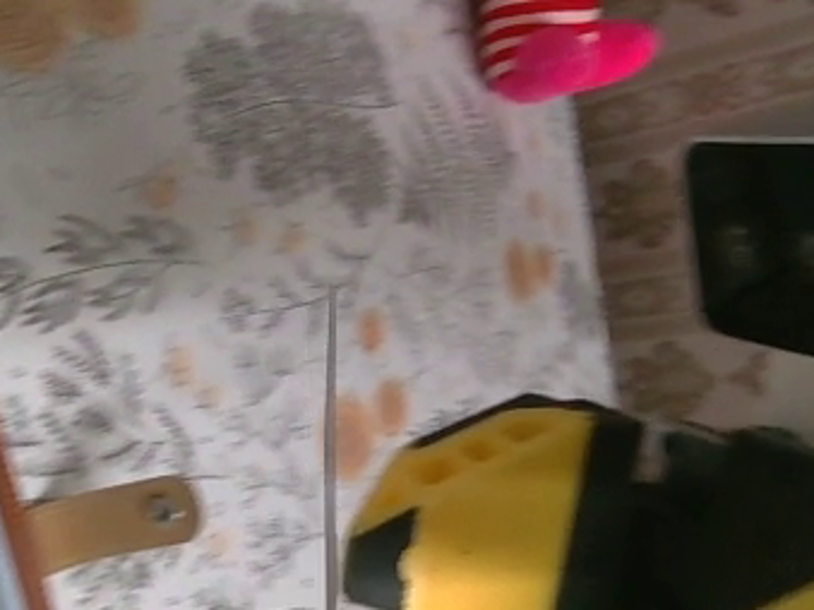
What gripper opening do I need for the brown strap at (152, 512)? Spell it out.
Answer:
Two centimetres
Work out how far the brown strap at (152, 512) is from the camera's viewpoint. Spell it out.
Answer:
Thirty-two centimetres
